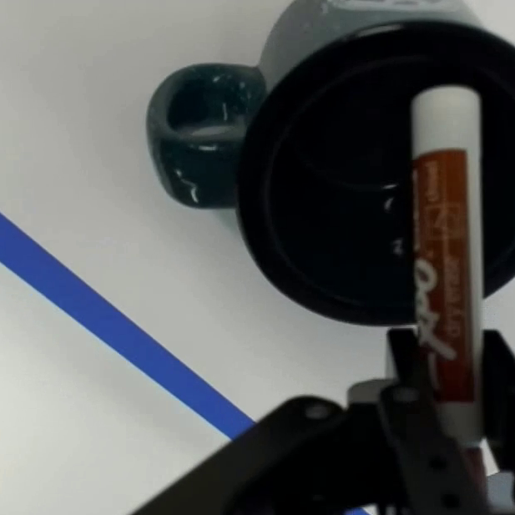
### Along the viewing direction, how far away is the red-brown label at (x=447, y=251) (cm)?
15

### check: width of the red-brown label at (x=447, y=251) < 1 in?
yes

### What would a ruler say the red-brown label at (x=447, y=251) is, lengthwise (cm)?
6

